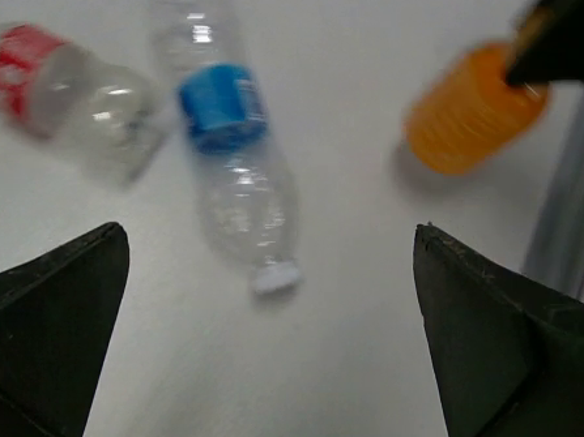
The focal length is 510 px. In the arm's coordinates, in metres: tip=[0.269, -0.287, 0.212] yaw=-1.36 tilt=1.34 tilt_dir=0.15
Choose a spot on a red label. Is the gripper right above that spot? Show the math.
Red label: at (25, 46)
Spot straight below the gripper: (204, 337)
Offset right in the image: about -0.127 m
Offset up in the image: about 0.157 m
Image right, in the arm's axes = (cos(yaw), sin(yaw)) = (cos(-1.36), sin(-1.36)) = (0.209, -0.978)
Image up, in the arm's axes = (-sin(yaw), cos(yaw)) = (0.978, 0.209)
Move = offset right * image right + offset up * image up = -0.127 * (0.209, -0.978) + 0.157 * (0.978, 0.209) = (0.127, 0.157) m
Target = tip + move = (0.269, -0.287) + (0.127, 0.157) = (0.396, -0.130) m
Length of the move = sqrt(0.127^2 + 0.157^2) = 0.202 m
Lined up (within 0.02 m)? 0.202 >= 0.02, so no
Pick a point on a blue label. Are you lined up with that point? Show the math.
Blue label: at (220, 98)
Spot straight below the gripper: (204, 337)
Offset right in the image: about -0.006 m, after correcting for the viewing angle (in raw pixels, the point is right of the landing spot)
Offset up in the image: about 0.139 m
Image right, in the arm's axes = (cos(yaw), sin(yaw)) = (cos(-1.36), sin(-1.36)) = (0.209, -0.978)
Image up, in the arm's axes = (-sin(yaw), cos(yaw)) = (0.978, 0.209)
Move = offset right * image right + offset up * image up = -0.006 * (0.209, -0.978) + 0.139 * (0.978, 0.209) = (0.135, 0.035) m
Target = tip + move = (0.269, -0.287) + (0.135, 0.035) = (0.404, -0.252) m
Length of the move = sqrt(0.135^2 + 0.035^2) = 0.139 m
Lined up (within 0.02 m)? 0.139 >= 0.02, so no
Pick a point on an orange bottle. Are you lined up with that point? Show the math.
Orange bottle: at (472, 114)
Spot straight below the gripper: (204, 337)
Offset right in the image: about 0.141 m
Offset up in the image: about 0.120 m
Image right, in the arm's axes = (cos(yaw), sin(yaw)) = (cos(-1.36), sin(-1.36)) = (0.209, -0.978)
Image up, in the arm's axes = (-sin(yaw), cos(yaw)) = (0.978, 0.209)
Move = offset right * image right + offset up * image up = 0.141 * (0.209, -0.978) + 0.120 * (0.978, 0.209) = (0.147, -0.113) m
Target = tip + move = (0.269, -0.287) + (0.147, -0.113) = (0.416, -0.400) m
Length of the move = sqrt(0.147^2 + (-0.113)^2) = 0.185 m
Lined up (within 0.02 m)? 0.185 >= 0.02, so no
